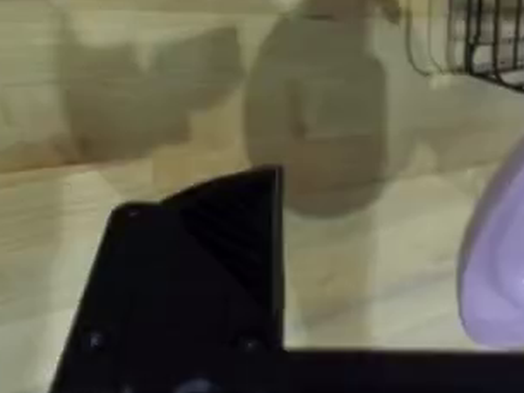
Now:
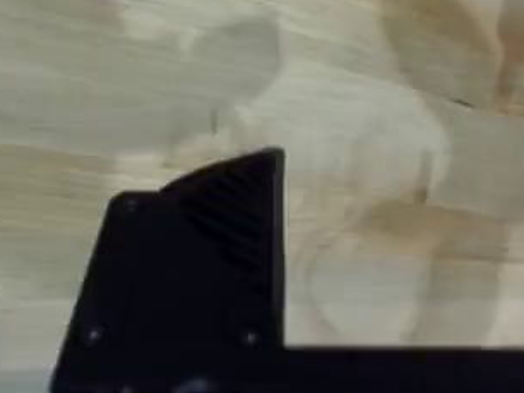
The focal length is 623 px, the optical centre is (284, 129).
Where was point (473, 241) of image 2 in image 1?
[371, 163]
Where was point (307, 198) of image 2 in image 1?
[154, 169]
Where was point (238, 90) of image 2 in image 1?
[23, 69]
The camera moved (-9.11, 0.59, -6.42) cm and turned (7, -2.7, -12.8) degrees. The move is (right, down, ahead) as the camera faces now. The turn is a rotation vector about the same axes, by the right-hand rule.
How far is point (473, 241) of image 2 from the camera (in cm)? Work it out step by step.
Same point in image 1: (371, 163)
Lens distortion: small
Without the rotation = (371, 163) rotated by (-7, 2.7, 12.8) degrees = (384, 263)
Parallax in x = 384 - 473 = -89 px
Pixels from centre = 384 - 284 = 100 px
Depth = (focal length × move right - pixels from centre × move ahead) / parallax = (623 × (-9.11) - 100 × (-6.42)) / (-89) = (-5675.53 - (-642)) / (-89) = -5033.53 / (-89) = 56.6 cm
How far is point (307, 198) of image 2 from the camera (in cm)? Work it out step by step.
Same point in image 1: (154, 169)
Lens distortion: small
Without the rotation = (154, 169) rotated by (-7, 2.7, 12.8) degrees = (169, 218)
Parallax in x = 169 - 307 = -138 px
Pixels from centre = 169 - 284 = -115 px
Depth = (focal length × move right - pixels from centre × move ahead) / parallax = (623 × (-9.11) - (-115) × (-6.42)) / (-138) = (-5675.53 - 738.3) / (-138) = -6413.83 / (-138) = 46.5 cm
